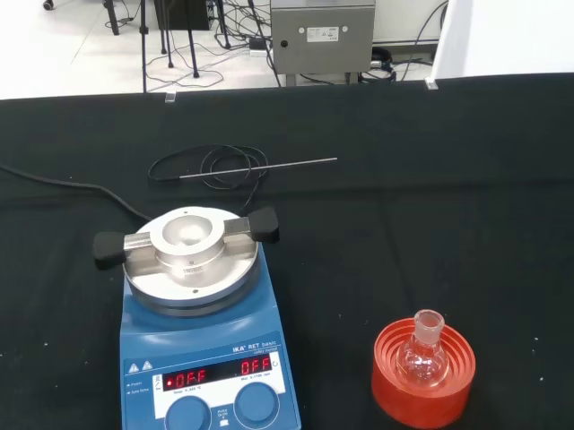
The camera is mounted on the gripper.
What's the distance to point <321, 104> from the camera position, in millimeters? Just the number.
1008
From the camera's point of view, which is nearer: point <244, 73> or point <187, 182>?
point <187, 182>
Depth check: which is nearer the camera, point <36, 157> or point <92, 75>?
point <36, 157>
What's the camera's distance to point <487, 259>, in millimeters? Just the number.
694
Distance from camera to point <472, 307>: does it exceed 1100mm? Answer yes or no.
No
